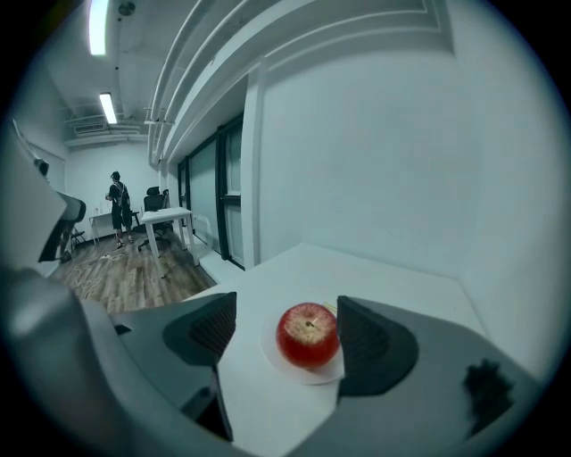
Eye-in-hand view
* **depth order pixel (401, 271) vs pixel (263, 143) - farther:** pixel (263, 143)
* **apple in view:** Y
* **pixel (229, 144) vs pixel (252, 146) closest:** pixel (252, 146)
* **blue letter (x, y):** not found
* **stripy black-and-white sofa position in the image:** not in the image
